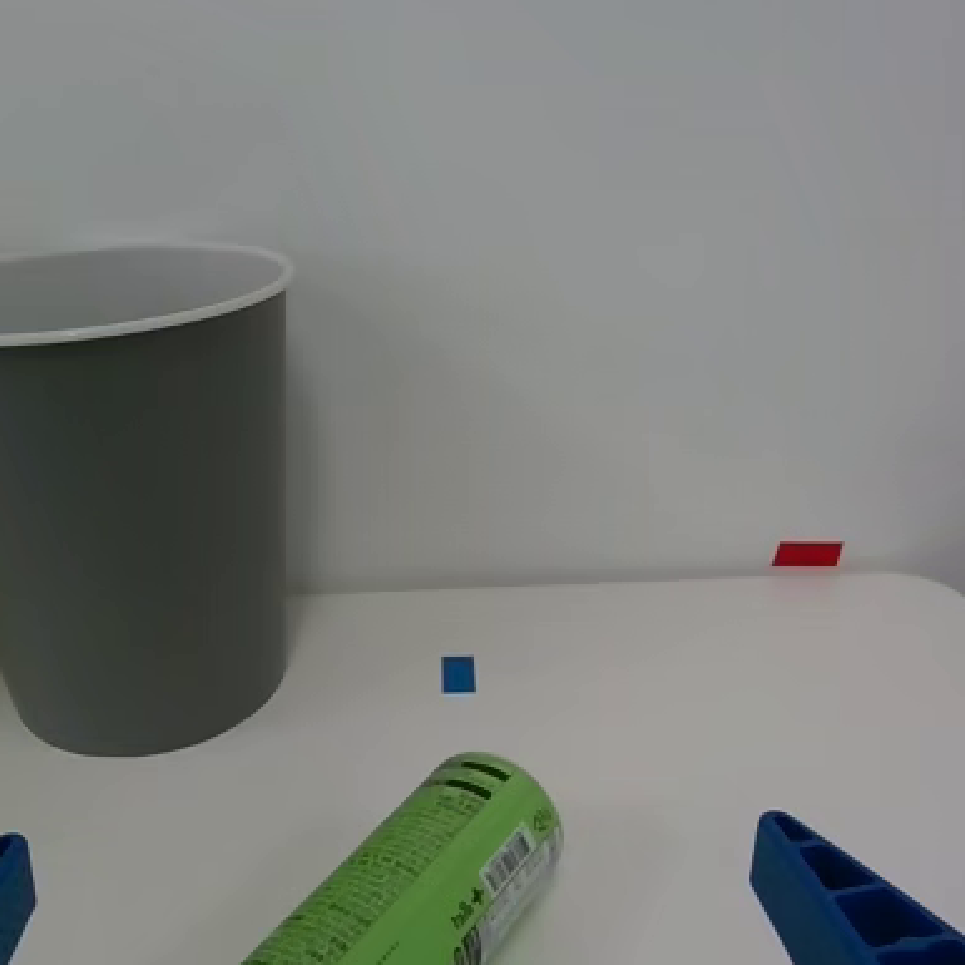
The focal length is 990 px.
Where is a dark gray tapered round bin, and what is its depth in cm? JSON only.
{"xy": [111, 479], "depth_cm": 42.9}
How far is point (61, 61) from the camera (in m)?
0.513
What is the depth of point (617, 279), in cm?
57.2
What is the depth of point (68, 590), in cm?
45.8
